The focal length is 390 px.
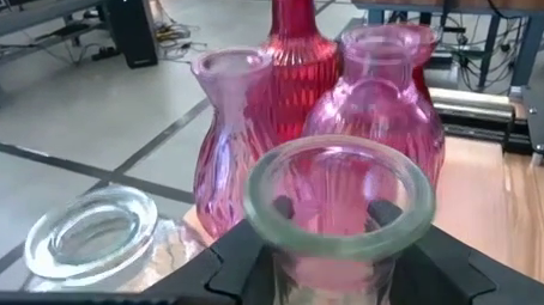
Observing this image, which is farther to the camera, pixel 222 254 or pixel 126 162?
pixel 126 162

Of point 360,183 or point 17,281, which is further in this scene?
point 17,281

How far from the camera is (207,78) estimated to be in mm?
168

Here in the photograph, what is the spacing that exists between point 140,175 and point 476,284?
7.143 feet

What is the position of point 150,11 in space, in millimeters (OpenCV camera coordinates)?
(-1049, -1226, 3420)

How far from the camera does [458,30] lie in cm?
272.9

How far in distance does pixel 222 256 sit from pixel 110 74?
3611 millimetres

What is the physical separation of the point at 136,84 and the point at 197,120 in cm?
88.2

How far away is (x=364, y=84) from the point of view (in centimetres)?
14.5

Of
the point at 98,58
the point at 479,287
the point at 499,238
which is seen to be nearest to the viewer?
the point at 479,287

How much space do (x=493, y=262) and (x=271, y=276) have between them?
0.045 meters

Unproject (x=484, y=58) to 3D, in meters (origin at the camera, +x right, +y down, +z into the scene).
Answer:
(1.330, -0.592, 2.325)

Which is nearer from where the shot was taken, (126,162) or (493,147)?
(493,147)

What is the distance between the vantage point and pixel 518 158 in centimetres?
51.2

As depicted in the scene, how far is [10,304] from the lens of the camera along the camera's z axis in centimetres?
3.6

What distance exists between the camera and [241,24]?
4176 mm

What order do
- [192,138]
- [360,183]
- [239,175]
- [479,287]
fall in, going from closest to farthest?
[479,287] < [360,183] < [239,175] < [192,138]

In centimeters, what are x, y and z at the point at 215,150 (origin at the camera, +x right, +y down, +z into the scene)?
(-2.7, -0.1, 18.8)

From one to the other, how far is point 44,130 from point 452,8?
249.2 centimetres

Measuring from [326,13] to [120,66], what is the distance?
7.158 ft

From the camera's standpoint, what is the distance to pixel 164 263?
116 millimetres

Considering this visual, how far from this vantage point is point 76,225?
0.370 feet

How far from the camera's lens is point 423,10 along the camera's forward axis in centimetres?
140.5
